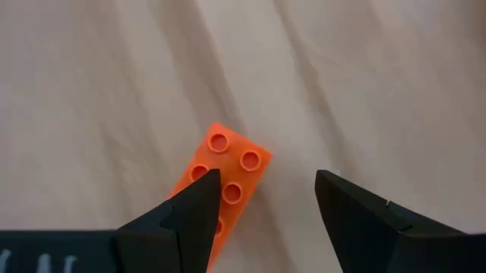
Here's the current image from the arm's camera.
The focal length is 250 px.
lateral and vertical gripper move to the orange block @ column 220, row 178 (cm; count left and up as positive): [+2, +0]
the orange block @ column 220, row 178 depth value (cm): 10
